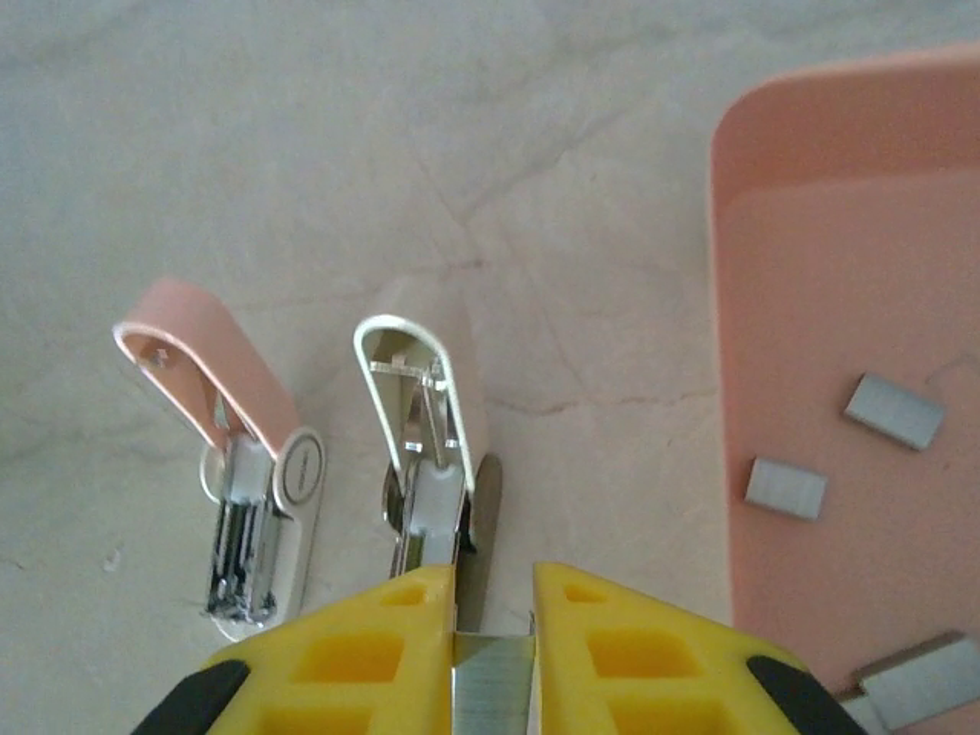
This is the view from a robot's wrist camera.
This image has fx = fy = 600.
### How far should the jaws open to grab the staples (millimetres)?
14 mm.

### I'd like to know the distance between the staple strip at (493, 683) and the stapler at (231, 467). In millimetres, please.
114 mm.

### I need to know which of the staple strip and the orange-pink tray is farther from the camera.
The orange-pink tray.

